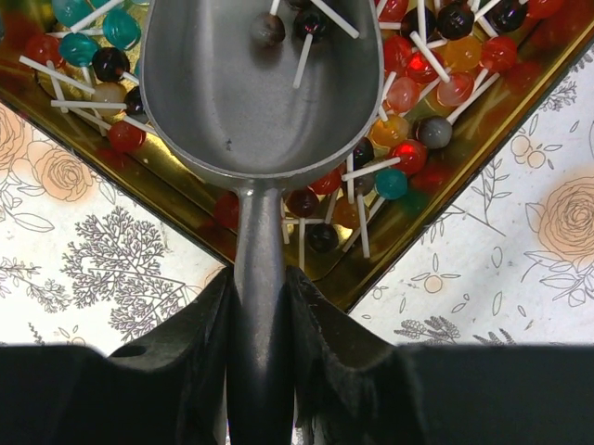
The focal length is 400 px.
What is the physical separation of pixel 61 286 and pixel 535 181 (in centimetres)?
24.2

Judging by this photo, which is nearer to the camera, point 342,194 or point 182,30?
point 182,30

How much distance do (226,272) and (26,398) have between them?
4.10 inches

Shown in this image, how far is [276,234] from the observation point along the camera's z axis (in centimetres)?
12.3

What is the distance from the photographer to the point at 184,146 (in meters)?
0.135

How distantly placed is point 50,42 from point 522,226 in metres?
0.231

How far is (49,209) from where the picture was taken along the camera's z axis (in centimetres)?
18.9

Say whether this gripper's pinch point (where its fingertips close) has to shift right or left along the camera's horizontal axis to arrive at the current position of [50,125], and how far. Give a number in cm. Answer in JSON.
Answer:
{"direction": "left", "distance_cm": 8.4}

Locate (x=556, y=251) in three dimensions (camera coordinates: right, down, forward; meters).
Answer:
(0.128, 0.015, 0.209)

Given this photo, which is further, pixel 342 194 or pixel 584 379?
pixel 342 194

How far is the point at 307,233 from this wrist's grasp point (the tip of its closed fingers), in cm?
4.8

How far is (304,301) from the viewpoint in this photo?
105 millimetres

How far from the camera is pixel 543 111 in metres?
0.196

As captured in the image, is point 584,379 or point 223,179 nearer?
point 584,379

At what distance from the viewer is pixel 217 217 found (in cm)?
18.0

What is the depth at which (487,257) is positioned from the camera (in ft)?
0.682

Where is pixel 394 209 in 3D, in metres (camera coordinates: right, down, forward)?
(0.042, -0.005, 0.179)

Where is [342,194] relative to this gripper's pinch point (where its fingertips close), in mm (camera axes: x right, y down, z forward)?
(34, -33, 36)

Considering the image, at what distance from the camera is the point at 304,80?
154 millimetres

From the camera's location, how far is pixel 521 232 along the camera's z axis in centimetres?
20.6

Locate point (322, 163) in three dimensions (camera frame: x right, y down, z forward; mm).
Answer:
(7, -18, 124)

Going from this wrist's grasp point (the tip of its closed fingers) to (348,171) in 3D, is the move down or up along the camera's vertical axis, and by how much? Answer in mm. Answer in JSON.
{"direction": "up", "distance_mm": 43}

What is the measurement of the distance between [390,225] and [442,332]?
0.077 meters

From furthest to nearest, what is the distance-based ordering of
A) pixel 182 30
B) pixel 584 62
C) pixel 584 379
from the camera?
pixel 584 62 > pixel 182 30 > pixel 584 379

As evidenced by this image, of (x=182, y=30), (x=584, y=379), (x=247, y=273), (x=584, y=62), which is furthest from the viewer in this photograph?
(x=584, y=62)

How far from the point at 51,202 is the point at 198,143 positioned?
0.099m

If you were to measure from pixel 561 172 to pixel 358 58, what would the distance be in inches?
4.92
